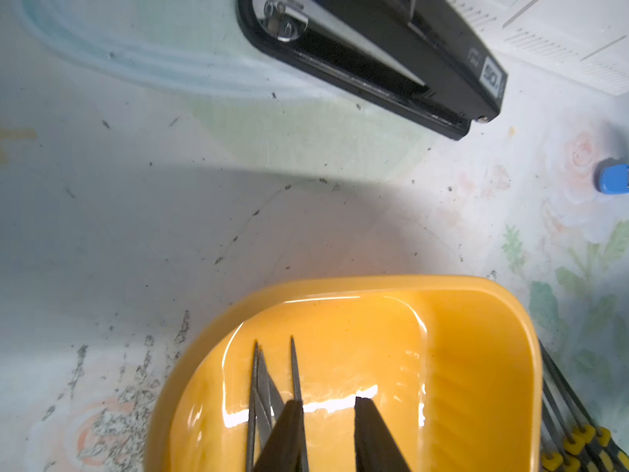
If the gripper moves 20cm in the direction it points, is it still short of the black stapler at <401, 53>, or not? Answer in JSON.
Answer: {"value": false}
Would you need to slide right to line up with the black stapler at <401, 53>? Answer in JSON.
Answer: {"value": true}
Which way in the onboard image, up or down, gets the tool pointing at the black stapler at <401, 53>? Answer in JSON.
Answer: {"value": "up"}
